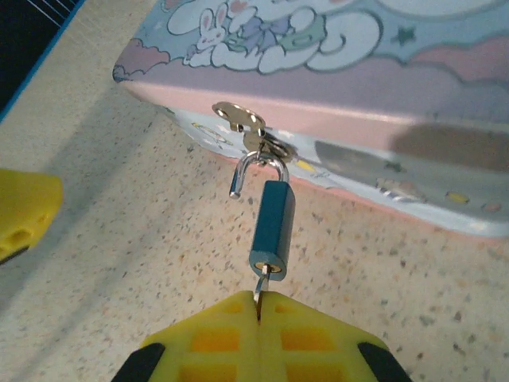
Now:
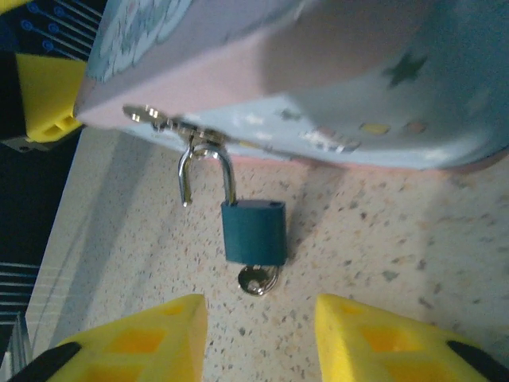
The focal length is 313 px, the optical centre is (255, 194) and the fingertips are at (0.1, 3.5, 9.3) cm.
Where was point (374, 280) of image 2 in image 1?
[411, 322]
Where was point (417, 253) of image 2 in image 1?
[454, 306]
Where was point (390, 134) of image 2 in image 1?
[467, 205]
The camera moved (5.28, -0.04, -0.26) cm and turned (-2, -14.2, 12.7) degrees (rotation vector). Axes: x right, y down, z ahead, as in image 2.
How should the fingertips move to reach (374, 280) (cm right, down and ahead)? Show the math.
Match in image 1: (411, 322)
Lens distortion: small
With the camera's turn undone = (411, 322) rotated by (2, 14.2, -12.7) degrees = (550, 279)
Shift in x = 550 - 374 = 176 px
Pixels from centre = 550 - 255 = 295 px
Depth = (focal length × move right - pixels from centre × move ahead) / shift = (313 × 5.28 - 295 × (-0.26)) / 176 = (1652.64 - (-76.7)) / 176 = 1729.34 / 176 = 9.8 cm
Right of the camera = (x - centre x) × depth / focal length = (374 - 255) × 9.8 / 313 = 3.7 cm
Down from the camera = (y - centre y) × depth / focal length = (280 - 194) × 9.8 / 313 = 2.7 cm
Offset = (right, down, depth) - fingertips = (3.7, 2.7, 9.8) - (0.1, 3.5, 9.3) = (3.6, -0.8, 0.5) cm
If I closed now, would that point be between the fingertips? maybe
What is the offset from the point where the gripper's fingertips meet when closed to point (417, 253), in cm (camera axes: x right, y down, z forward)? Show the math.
Match in image 1: (454, 306)
Lens distortion: small
With the camera's turn undone = (454, 306) rotated by (2, 14.2, -12.7) degrees = (608, 252)
Shift in x = 608 - 417 = 191 px
Pixels from centre = 608 - 255 = 353 px
Depth = (focal length × move right - pixels from centre × move ahead) / shift = (313 × 5.28 - 353 × (-0.26)) / 191 = (1652.64 - (-91.78)) / 191 = 1744.42 / 191 = 9.1 cm
Right of the camera = (x - centre x) × depth / focal length = (417 - 255) × 9.1 / 313 = 4.7 cm
Down from the camera = (y - centre y) × depth / focal length = (253 - 194) × 9.1 / 313 = 1.7 cm
Offset = (right, down, depth) - fingertips = (4.7, 1.7, 9.1) - (0.1, 3.5, 9.3) = (4.6, -1.8, -0.2) cm
If I closed now, would that point be between the fingertips? maybe
